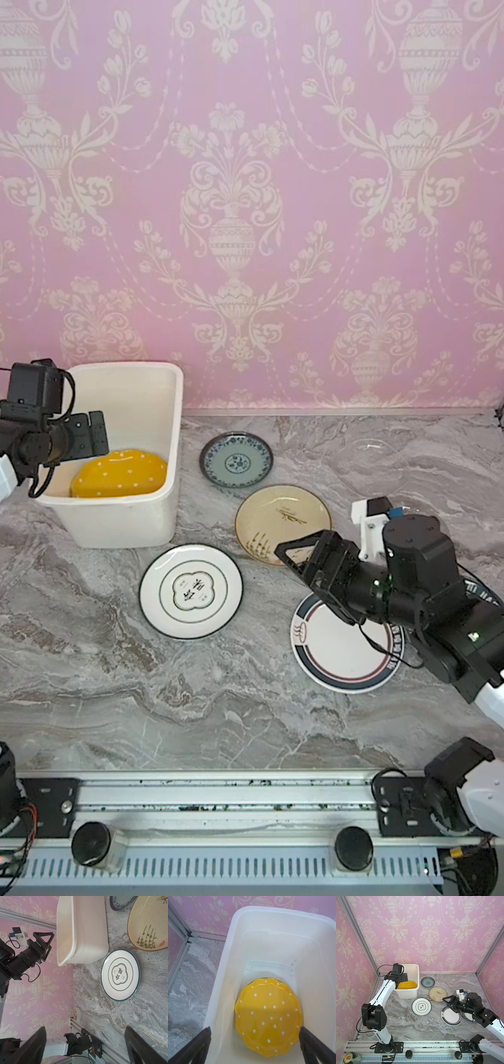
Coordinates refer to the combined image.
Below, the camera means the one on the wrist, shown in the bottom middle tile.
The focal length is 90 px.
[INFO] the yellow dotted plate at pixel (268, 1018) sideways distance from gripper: 3.3 centimetres right.
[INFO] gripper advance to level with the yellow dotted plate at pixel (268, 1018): 10.2 centimetres.
